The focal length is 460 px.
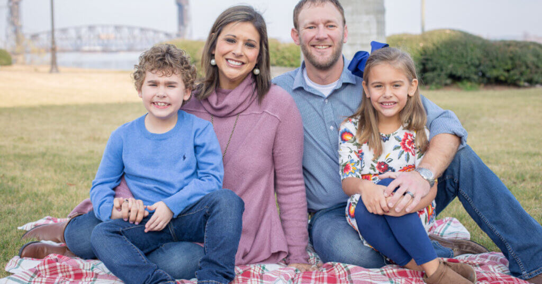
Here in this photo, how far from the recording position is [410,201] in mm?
2490

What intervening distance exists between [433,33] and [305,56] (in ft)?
48.9

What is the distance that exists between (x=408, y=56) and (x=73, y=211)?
2456mm

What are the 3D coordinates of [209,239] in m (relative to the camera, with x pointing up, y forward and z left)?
(-0.53, 2.48, 0.34)

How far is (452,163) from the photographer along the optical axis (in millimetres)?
2807

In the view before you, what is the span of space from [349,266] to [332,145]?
2.80 feet

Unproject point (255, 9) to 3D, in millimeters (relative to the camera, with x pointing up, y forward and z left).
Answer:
(868, 2996, 99)

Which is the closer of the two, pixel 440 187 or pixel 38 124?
pixel 440 187

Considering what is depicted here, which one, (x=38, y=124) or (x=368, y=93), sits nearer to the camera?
(x=368, y=93)

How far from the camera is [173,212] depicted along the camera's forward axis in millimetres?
2592

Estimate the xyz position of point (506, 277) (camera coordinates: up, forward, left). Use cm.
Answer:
(-78, 262, -135)

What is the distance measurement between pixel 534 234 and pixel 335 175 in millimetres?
1233

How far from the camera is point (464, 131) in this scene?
281cm

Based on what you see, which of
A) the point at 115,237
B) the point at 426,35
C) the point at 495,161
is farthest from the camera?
the point at 426,35

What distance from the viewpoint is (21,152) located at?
6793 millimetres

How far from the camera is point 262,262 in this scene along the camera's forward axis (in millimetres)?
2920

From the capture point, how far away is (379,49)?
299 cm

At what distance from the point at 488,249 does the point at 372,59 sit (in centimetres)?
169

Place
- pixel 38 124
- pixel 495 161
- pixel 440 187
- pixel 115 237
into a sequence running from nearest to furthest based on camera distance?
pixel 115 237 < pixel 440 187 < pixel 495 161 < pixel 38 124

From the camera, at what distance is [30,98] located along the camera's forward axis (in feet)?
47.0

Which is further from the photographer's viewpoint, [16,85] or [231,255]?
[16,85]

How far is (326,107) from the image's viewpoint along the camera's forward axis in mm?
3258

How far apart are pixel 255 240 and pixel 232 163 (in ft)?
1.69
